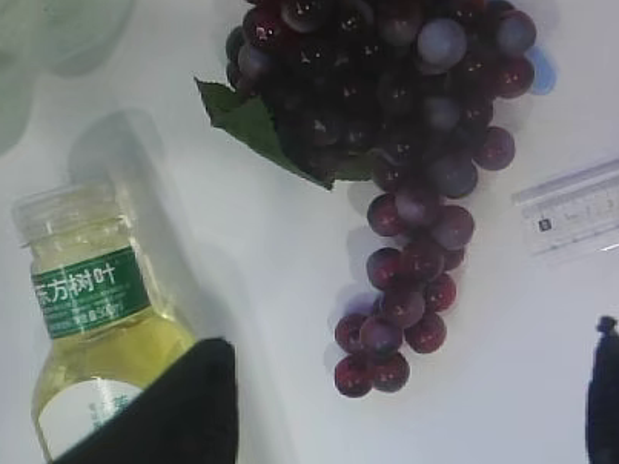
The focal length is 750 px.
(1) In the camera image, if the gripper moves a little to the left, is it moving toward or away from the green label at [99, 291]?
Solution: Toward
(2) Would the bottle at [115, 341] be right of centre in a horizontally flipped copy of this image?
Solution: Yes
